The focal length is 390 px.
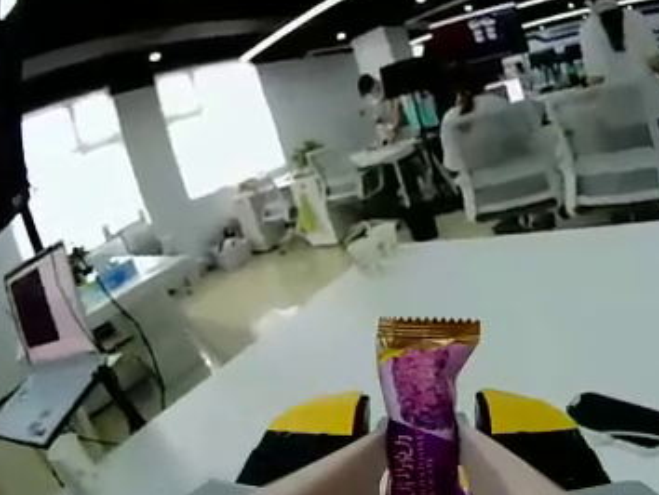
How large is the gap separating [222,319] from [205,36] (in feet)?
10.277

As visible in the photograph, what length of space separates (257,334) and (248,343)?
109mm

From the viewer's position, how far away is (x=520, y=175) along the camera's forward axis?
168.5cm

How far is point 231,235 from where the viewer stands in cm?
509.3

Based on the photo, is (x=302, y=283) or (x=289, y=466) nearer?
(x=289, y=466)

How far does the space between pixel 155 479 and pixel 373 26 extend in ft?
20.650

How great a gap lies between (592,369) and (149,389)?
281.8 centimetres

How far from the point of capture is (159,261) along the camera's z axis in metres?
2.363

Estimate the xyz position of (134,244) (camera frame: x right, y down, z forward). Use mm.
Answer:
(-2413, 17, 4425)

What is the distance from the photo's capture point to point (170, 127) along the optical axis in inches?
185.96

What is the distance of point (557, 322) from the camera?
479 millimetres

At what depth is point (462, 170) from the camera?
1.852 meters

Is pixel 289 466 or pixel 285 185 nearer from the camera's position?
pixel 289 466

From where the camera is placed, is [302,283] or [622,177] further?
[302,283]

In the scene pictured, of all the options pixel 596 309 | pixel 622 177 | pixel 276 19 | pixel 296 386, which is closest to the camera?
pixel 596 309

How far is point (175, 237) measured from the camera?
15.716ft

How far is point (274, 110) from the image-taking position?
18.573 ft

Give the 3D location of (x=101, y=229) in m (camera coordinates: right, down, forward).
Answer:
(-2.763, -0.136, 4.144)

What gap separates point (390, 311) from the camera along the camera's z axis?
0.722 m

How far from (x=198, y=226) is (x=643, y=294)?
5067mm

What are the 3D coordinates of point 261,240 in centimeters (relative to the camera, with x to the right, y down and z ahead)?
(-83.1, -6.9, 475.4)

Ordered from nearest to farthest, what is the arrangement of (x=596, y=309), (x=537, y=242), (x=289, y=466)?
(x=289, y=466)
(x=596, y=309)
(x=537, y=242)

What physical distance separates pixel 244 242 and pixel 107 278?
270.3cm
